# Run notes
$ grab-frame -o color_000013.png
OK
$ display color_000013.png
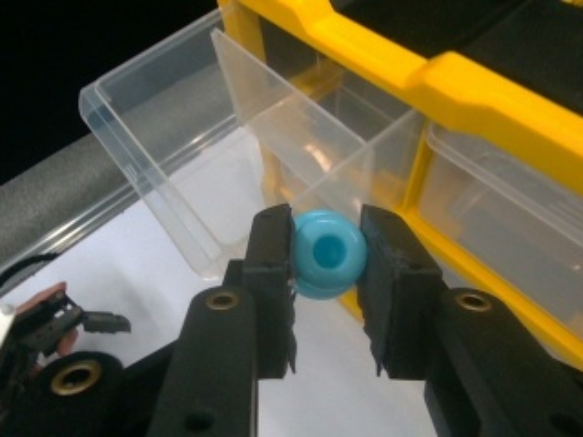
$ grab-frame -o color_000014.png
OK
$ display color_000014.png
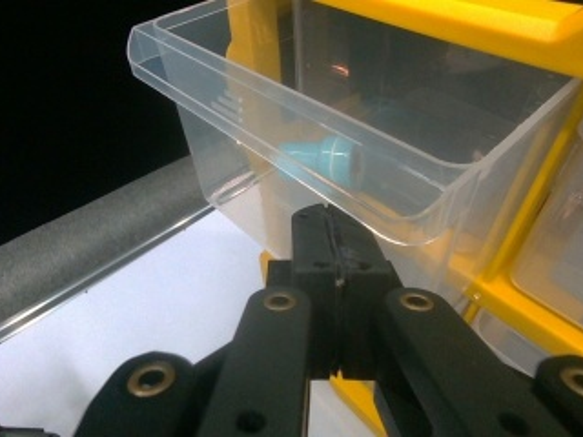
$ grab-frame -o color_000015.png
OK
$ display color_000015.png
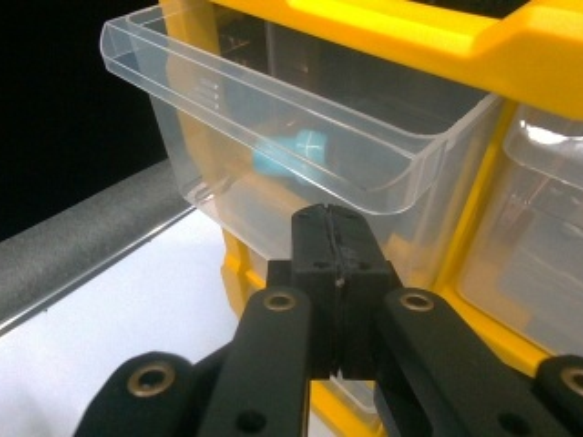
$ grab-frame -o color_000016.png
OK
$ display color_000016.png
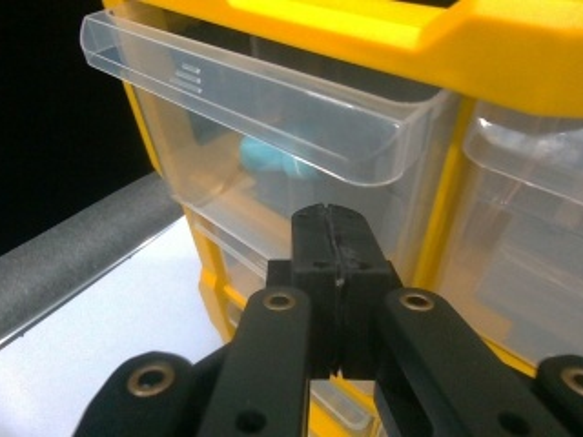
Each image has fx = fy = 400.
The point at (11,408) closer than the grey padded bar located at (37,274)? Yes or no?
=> Yes
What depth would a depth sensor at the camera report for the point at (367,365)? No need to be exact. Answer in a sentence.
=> Along the camera's viewing axis, the point at (367,365) is 3 inches out.
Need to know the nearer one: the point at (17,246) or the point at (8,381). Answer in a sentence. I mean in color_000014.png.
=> Between the point at (17,246) and the point at (8,381), the one closer to the camera is the point at (8,381).
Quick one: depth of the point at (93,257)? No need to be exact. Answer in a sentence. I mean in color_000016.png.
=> Looking through the camera, the point at (93,257) is about 51 inches away.
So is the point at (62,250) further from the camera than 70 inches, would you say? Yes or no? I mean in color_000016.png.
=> No
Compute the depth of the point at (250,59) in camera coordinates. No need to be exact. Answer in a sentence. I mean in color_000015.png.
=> The depth at the point at (250,59) is 7 inches.
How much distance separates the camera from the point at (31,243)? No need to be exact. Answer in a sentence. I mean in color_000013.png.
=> The point at (31,243) appears at a camera distance of 50 inches.
